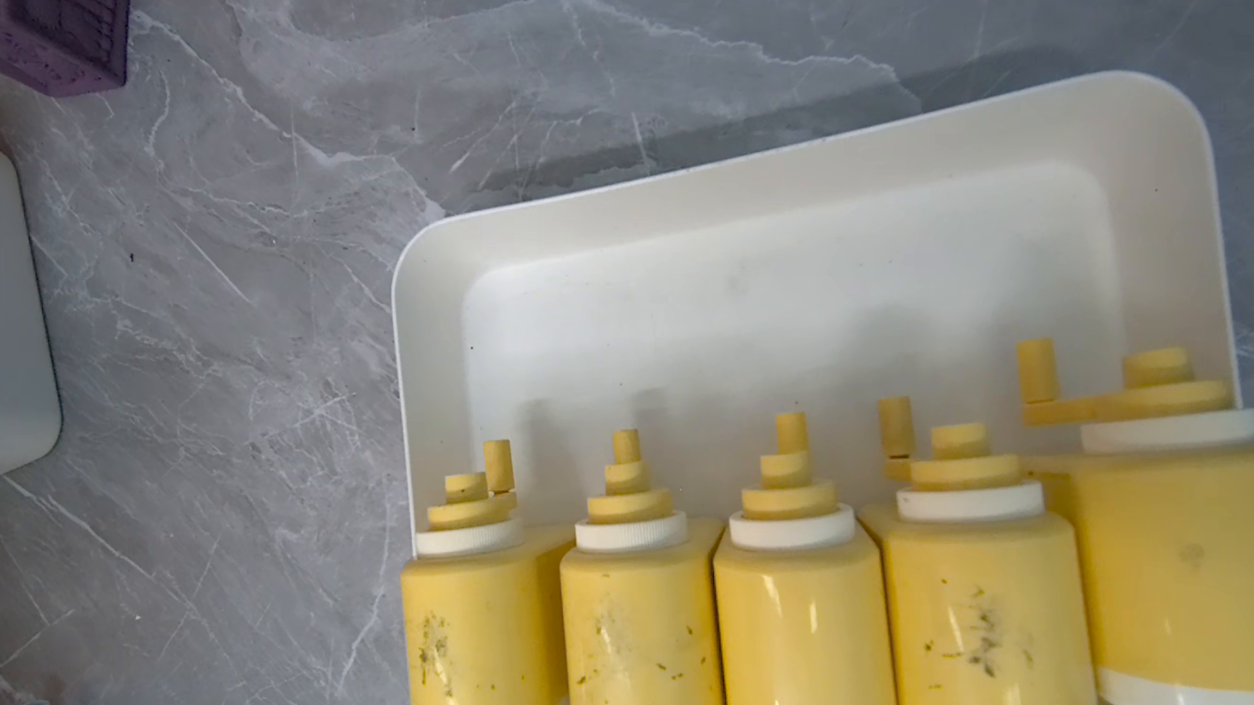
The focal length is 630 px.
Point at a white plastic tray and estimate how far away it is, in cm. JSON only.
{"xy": [843, 271], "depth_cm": 24.3}
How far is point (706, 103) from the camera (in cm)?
26.1
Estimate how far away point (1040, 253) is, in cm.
22.7
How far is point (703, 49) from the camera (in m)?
0.262
